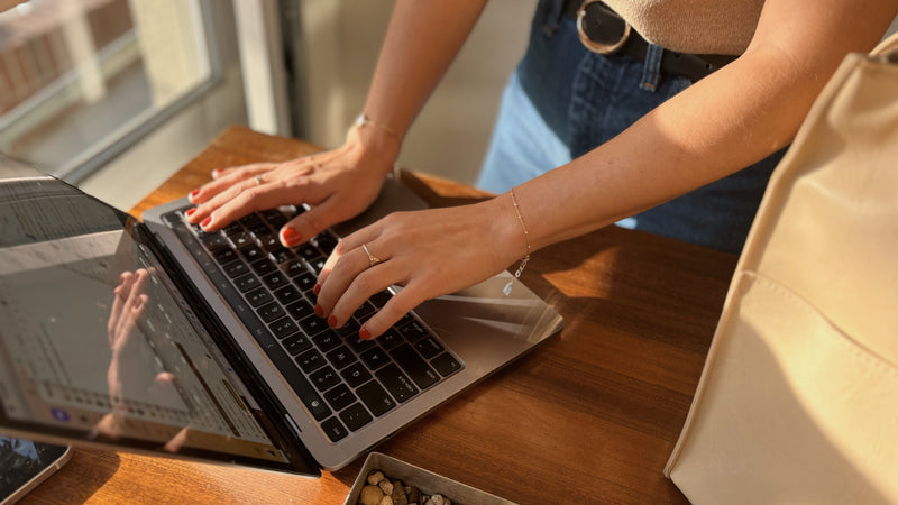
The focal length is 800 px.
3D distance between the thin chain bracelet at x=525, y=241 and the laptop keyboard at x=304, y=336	19.2 cm
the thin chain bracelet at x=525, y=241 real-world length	8.8 cm
